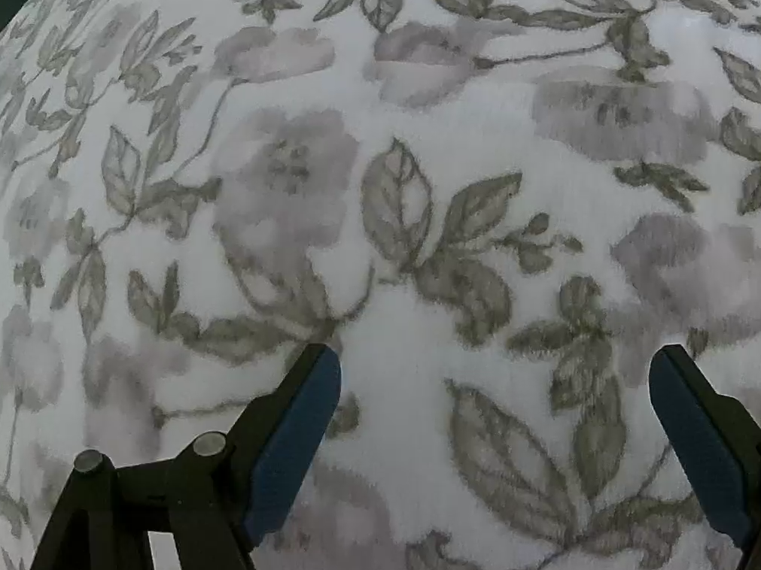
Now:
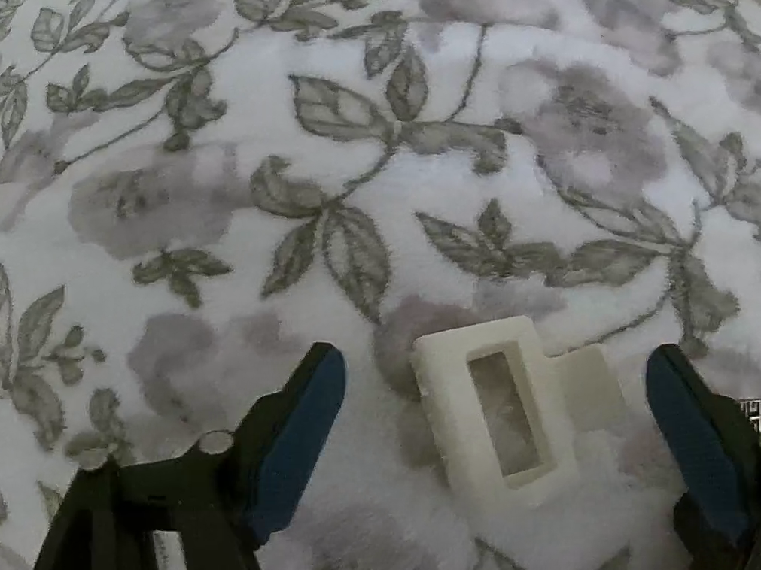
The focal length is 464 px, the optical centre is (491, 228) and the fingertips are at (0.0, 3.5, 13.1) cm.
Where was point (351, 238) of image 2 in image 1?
out of view
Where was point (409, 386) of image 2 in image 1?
out of view
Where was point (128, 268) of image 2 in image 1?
[607, 169]
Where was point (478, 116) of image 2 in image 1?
out of view
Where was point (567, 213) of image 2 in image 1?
out of view
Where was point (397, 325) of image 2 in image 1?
out of view
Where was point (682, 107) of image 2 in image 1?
out of view
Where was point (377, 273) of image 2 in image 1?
out of view
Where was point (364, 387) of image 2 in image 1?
out of view
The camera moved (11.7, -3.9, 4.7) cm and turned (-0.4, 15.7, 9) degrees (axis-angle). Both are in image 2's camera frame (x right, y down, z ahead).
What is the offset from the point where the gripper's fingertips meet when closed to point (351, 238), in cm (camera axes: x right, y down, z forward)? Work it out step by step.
Match in image 1: out of view, so can't triangulate
Depth ≈ 14.4 cm
Right of the camera ≈ -4.5 cm
Down from the camera ≈ 0.3 cm
Offset = (right, down, depth) − fingertips = (-4.5, 0.3, 14.4) − (0.0, 3.5, 13.1) = (-4.5, -3.2, 1.3) cm
If I closed now, would that point be between the fingertips? no
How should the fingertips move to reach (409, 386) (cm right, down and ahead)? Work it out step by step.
Match in image 1: out of view, so can't triangulate
Depth ≈ 13.1 cm
Right of the camera ≈ -2.5 cm
Down from the camera ≈ 4.7 cm
Offset = (right, down, depth) − fingertips = (-2.5, 4.7, 13.1) − (0.0, 3.5, 13.1) = (-2.5, 1.2, 0.0) cm
If I closed now, would that point be between the fingertips? maybe
